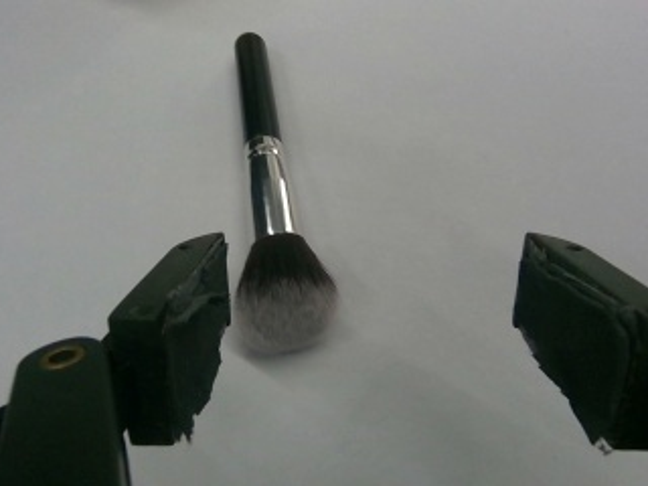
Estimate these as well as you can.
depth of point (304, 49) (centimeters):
23.8
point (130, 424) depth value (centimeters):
7.1
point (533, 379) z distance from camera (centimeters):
14.8
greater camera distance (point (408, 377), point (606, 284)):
point (408, 377)
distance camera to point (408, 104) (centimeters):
21.3
